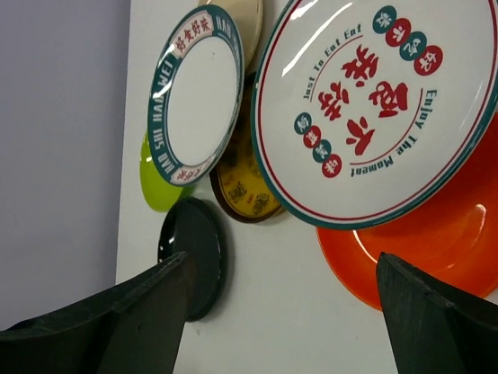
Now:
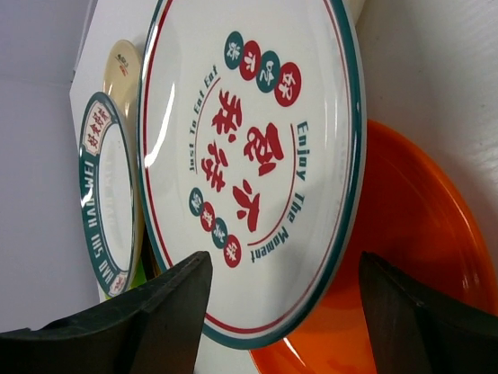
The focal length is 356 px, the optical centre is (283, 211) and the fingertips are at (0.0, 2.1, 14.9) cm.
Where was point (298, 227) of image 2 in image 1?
[405, 158]
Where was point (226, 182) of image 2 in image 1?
[342, 114]
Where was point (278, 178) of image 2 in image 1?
[396, 122]
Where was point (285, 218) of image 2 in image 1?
[394, 151]
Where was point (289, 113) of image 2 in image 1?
[422, 80]
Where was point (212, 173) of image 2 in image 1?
[329, 105]
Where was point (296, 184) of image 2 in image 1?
[412, 130]
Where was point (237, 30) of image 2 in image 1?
[393, 6]
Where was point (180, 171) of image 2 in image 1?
[291, 96]
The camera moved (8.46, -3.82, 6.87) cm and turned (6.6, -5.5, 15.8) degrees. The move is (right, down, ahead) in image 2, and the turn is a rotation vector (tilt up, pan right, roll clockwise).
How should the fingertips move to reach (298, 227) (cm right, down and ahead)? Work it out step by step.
In image 1: (405, 158)
Lens distortion: small
Corrected for the turn = (405, 158) rotated by (-6.6, 5.5, -15.8) degrees = (428, 161)
Shift in x = 428 - 298 = 130 px
Pixels from centre = 428 - 283 = 145 px
Depth = (focal length * move right - pixels from centre * move ahead) / shift = (356 * 8.46 - 145 * 6.87) / 130 = (3011.76 - 996.15) / 130 = 2015.61 / 130 = 15.5 cm
Right of the camera = (x - centre x) * depth / focal length = (298 - 283) * 15.5 / 356 = 0.7 cm
Down from the camera = (y - centre y) * depth / focal length = (227 - 211) * 15.5 / 356 = 0.7 cm
From the fingertips = (right, down, depth) - fingertips = (0.7, 0.7, 15.5) - (0.0, 2.1, 14.9) = (0.7, -1.4, 0.6) cm
Would the fingertips close on that exact spot? maybe
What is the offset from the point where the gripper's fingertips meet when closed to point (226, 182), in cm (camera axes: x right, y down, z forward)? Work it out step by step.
In image 1: (342, 114)
Lens distortion: small
Corrected for the turn = (342, 114) rotated by (-6.6, 5.5, -15.8) degrees = (352, 138)
Shift in x = 352 - 226 = 126 px
Pixels from centre = 352 - 283 = 69 px
Depth = (focal length * move right - pixels from centre * move ahead) / shift = (356 * 8.46 - 69 * 6.87) / 126 = (3011.76 - 474.03) / 126 = 2537.73 / 126 = 20.1 cm
Right of the camera = (x - centre x) * depth / focal length = (226 - 283) * 20.1 / 356 = -3.2 cm
Down from the camera = (y - centre y) * depth / focal length = (182 - 211) * 20.1 / 356 = -1.6 cm
From the fingertips = (right, down, depth) - fingertips = (-3.2, -1.6, 20.1) - (0.0, 2.1, 14.9) = (-3.2, -3.7, 5.2) cm
Would the fingertips close on that exact spot? no
